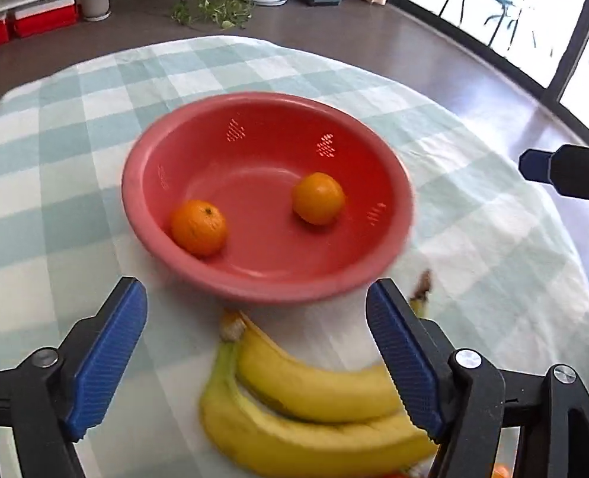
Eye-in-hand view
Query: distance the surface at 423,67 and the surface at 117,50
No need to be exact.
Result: 150 cm
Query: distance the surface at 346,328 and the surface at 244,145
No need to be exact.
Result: 18 cm
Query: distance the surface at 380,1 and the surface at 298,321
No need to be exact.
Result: 270 cm
